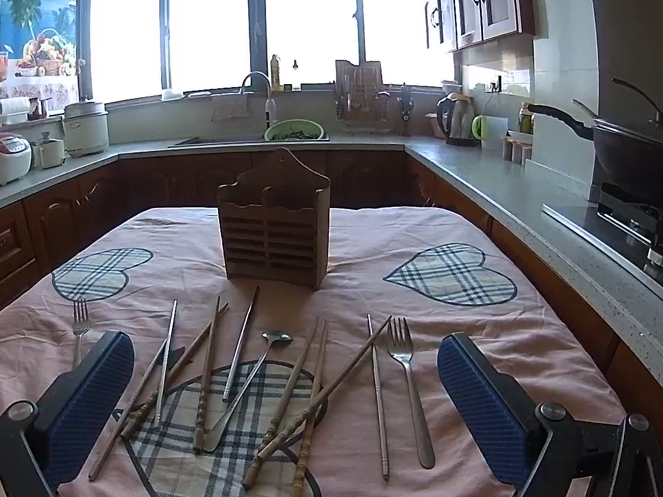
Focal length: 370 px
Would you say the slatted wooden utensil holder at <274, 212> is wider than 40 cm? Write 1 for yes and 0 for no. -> 0
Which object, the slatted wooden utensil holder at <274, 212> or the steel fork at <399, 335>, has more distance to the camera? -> I'd go with the slatted wooden utensil holder.
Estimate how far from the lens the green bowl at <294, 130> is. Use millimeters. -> 1996 mm, roughly.
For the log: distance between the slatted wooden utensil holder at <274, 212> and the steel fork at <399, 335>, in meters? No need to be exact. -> Approximately 0.23 m.
